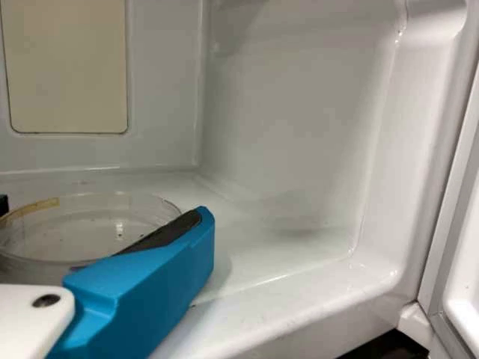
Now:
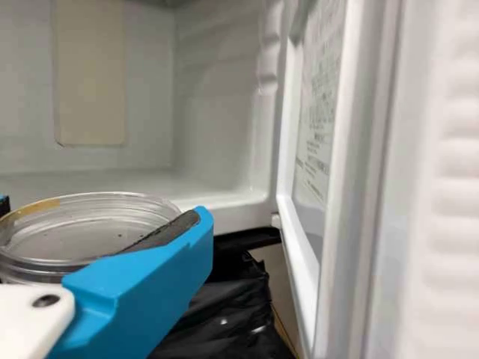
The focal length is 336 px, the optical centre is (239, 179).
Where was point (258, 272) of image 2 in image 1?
out of view
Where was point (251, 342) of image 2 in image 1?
out of view
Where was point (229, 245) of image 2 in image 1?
out of view
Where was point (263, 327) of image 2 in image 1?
out of view
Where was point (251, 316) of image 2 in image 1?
out of view
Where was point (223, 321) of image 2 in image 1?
out of view
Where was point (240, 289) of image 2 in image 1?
out of view
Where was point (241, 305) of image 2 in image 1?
out of view
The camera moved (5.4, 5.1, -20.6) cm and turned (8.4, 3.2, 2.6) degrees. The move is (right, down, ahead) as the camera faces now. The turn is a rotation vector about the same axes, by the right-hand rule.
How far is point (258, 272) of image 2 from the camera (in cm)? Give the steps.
Match in image 1: out of view, so can't triangulate
Depth by eye ≈ 35.3 cm
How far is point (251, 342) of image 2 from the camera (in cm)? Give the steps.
Match in image 1: out of view, so can't triangulate
Depth by eye ≈ 25.9 cm
